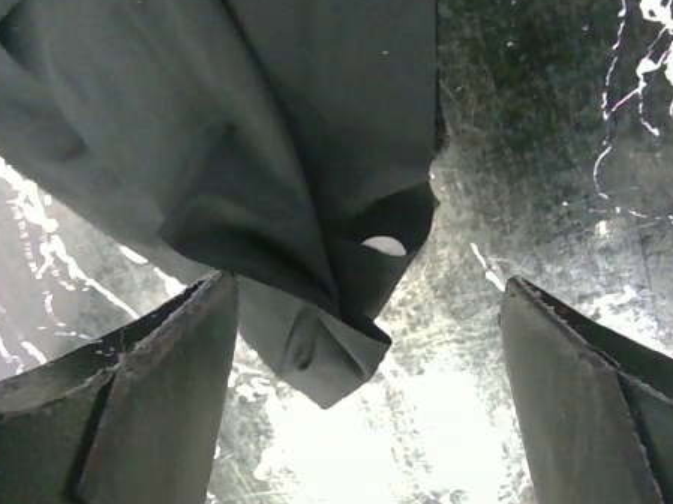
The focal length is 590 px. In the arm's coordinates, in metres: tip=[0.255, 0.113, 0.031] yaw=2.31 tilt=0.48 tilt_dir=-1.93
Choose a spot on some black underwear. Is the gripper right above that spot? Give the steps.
Black underwear: pixel (233, 57)
Where the gripper would land: (381, 252)
Error right in the image ≈ -0.036 m
Error up in the image ≈ 0.054 m
Image right, in the arm's axes = (cos(yaw), sin(yaw)) = (cos(2.31), sin(2.31)) = (-0.674, 0.739)
Image up, in the arm's axes = (-sin(yaw), cos(yaw)) = (-0.739, -0.674)
Move = error right · image right + error up · image up = -0.036 · (-0.674, 0.739) + 0.054 · (-0.739, -0.674) = (-0.016, -0.063) m
New position = tip + move = (0.255, 0.113) + (-0.016, -0.063) = (0.239, 0.050) m
Length of the move = √((-0.016)² + (-0.063)²) = 0.065 m
Lined up (within 0.02 m)? 0.065 ≥ 0.02, so no
